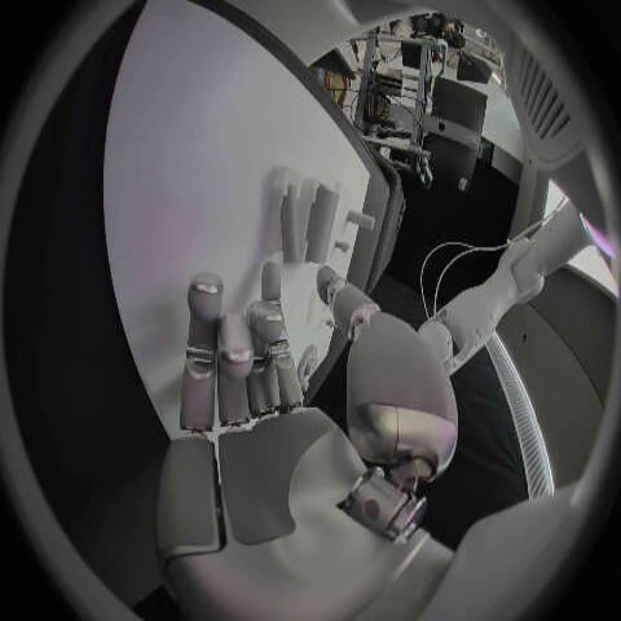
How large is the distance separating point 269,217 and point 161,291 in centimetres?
9.3

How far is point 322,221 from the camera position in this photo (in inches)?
6.07

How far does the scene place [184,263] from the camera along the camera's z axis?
0.288ft

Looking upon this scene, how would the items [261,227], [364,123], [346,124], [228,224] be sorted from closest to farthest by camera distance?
[228,224] → [261,227] → [346,124] → [364,123]

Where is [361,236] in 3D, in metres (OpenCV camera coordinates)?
(0.138, -0.147, 0.406)

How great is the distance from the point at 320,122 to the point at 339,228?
0.132 m

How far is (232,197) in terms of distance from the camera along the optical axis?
99 mm

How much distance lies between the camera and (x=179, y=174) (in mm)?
65

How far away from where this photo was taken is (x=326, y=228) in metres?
0.158

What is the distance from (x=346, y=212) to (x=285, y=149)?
0.528 feet

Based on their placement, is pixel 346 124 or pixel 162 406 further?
pixel 346 124

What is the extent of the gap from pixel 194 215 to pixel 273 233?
72mm

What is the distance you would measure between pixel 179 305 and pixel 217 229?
0.046 metres

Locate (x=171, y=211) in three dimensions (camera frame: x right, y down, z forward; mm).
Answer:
(-71, -42, 70)

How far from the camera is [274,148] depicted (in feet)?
0.360

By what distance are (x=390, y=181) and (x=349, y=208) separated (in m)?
0.772

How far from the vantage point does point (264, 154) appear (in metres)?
0.105

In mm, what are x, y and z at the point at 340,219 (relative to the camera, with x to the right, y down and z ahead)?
(52, -109, 245)

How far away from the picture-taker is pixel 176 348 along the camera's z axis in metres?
0.099

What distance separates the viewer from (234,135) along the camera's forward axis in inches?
3.19

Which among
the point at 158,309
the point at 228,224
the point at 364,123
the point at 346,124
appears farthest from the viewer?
the point at 364,123

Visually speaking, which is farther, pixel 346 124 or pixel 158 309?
pixel 346 124

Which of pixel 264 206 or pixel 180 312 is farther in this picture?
pixel 264 206
